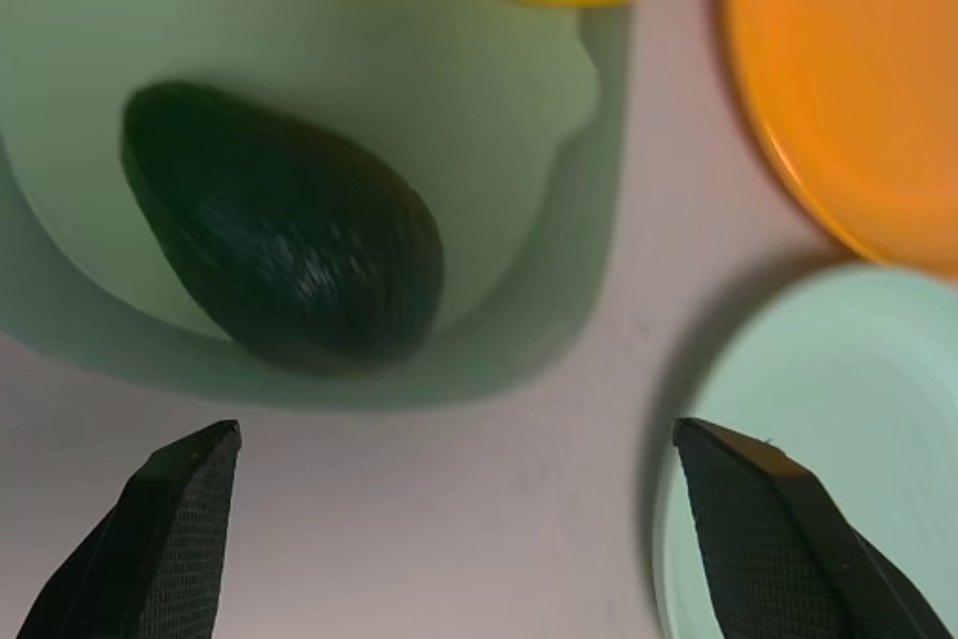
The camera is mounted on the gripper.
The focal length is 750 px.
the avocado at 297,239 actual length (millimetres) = 90
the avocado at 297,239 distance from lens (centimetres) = 18
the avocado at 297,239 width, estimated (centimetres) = 6
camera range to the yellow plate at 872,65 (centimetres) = 29
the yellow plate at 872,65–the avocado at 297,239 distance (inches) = 10
